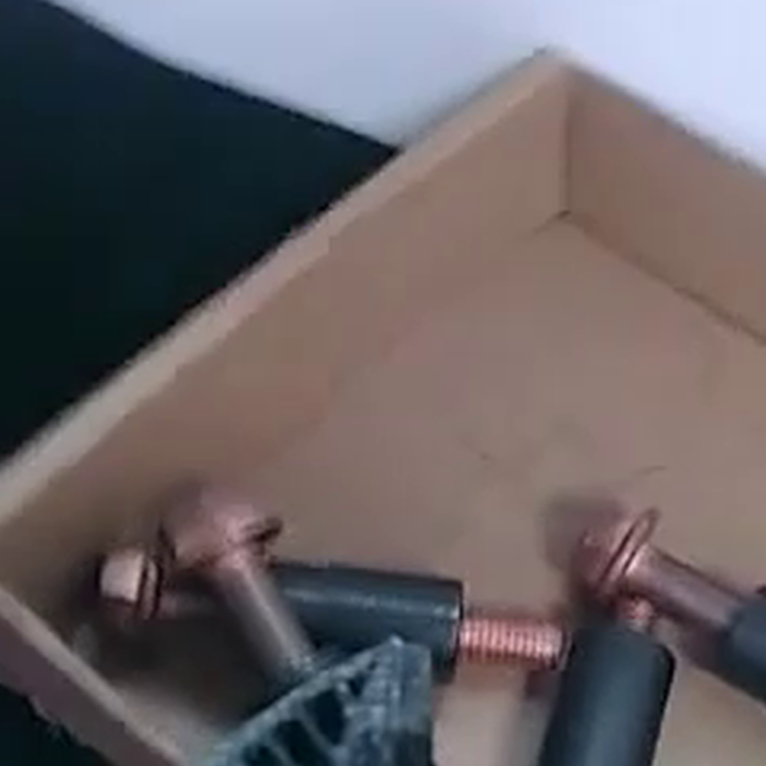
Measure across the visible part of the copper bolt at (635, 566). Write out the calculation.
Physical span ~ 2.8 cm
Endpoints: (595, 528), (706, 634)
Span in pixels = sqrt((706 - 595)**2 + (634 - 528)**2) = 153 px
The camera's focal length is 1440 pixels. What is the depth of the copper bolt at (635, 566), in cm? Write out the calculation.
Distance from the camera = focal length * physical span / span in pixels = 1440 * 2.8 / 153 = 26.4 cm
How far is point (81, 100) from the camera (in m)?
0.318
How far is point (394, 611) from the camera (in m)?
0.242
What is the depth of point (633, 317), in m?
0.299
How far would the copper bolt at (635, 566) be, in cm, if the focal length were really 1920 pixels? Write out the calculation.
Distance from the camera = focal length * physical span / span in pixels = 1920 * 2.8 / 153 = 35.1 cm
